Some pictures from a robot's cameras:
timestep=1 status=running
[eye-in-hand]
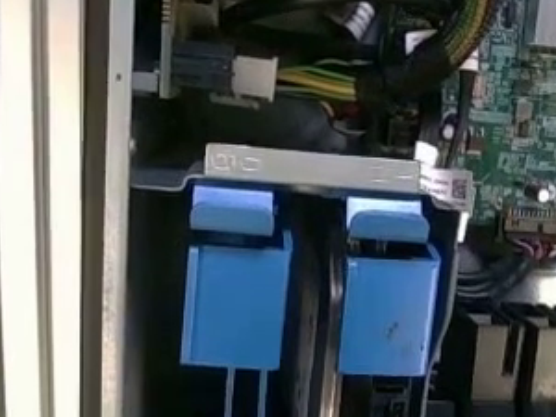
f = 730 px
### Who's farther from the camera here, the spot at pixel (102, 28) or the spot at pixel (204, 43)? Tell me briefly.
The spot at pixel (204, 43) is more distant.

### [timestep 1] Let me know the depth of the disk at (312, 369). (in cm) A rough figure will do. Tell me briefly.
Close to 18 centimetres.

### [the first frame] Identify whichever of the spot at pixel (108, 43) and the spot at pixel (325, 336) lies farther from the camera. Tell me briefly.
The spot at pixel (325, 336) lies farther out.

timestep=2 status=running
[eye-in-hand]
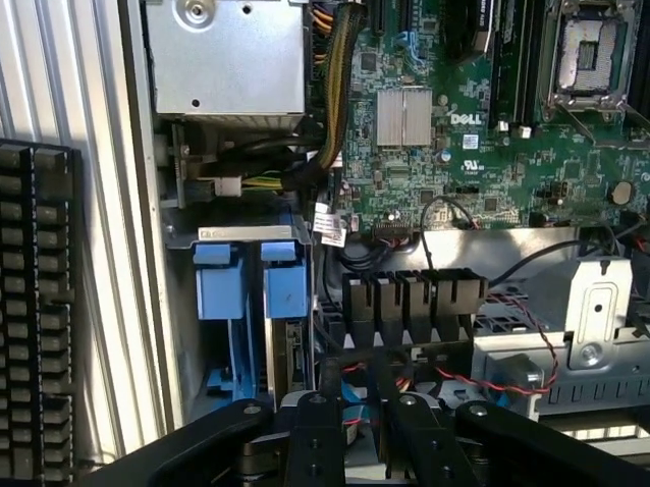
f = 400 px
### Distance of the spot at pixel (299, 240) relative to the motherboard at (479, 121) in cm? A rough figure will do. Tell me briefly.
~22 centimetres

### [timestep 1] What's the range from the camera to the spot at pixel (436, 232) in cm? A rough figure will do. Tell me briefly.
Its depth is about 16 centimetres.

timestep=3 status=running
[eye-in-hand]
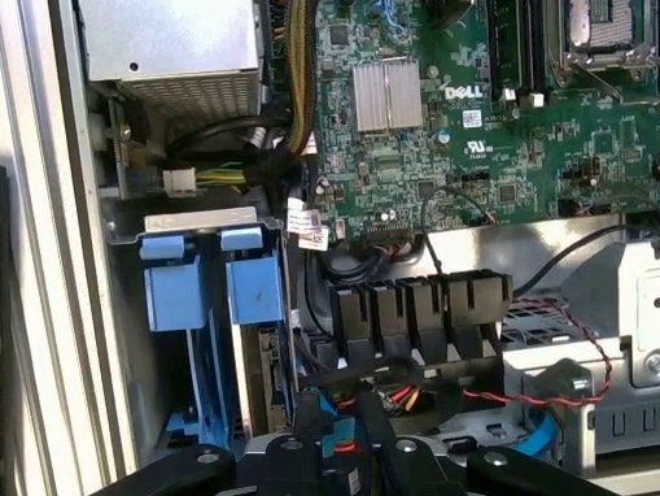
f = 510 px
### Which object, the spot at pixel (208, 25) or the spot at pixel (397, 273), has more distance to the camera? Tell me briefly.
The spot at pixel (397, 273), it's more distant.

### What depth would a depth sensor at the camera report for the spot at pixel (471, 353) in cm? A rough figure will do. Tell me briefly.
Estimated at 29 centimetres.

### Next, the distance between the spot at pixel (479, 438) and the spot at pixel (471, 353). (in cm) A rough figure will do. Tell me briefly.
Approximately 5 centimetres.

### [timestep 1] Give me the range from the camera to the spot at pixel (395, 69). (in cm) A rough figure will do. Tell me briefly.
That's 22 centimetres.

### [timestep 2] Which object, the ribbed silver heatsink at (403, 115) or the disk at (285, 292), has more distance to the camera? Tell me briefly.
It's the ribbed silver heatsink.

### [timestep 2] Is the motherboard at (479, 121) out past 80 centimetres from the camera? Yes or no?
No

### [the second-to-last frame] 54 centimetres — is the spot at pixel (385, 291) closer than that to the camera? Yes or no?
Yes

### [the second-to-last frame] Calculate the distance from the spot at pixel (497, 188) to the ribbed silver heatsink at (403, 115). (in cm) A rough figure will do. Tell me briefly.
Close to 11 centimetres.

